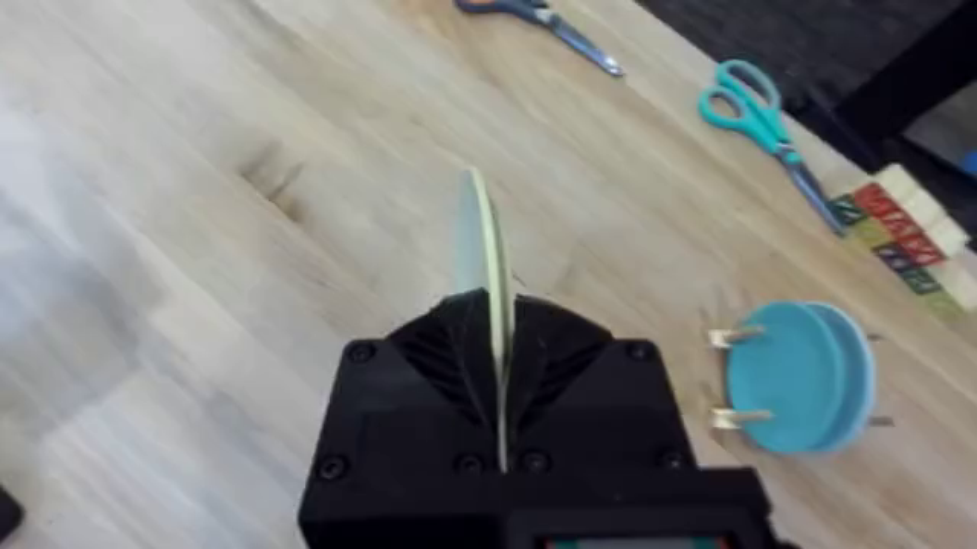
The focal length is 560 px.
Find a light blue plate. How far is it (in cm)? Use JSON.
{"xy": [848, 359], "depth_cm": 39.2}
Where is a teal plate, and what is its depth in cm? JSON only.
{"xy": [782, 374], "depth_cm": 42.7}
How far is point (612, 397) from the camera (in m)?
0.13
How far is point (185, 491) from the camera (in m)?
0.43
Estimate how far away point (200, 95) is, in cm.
51.8
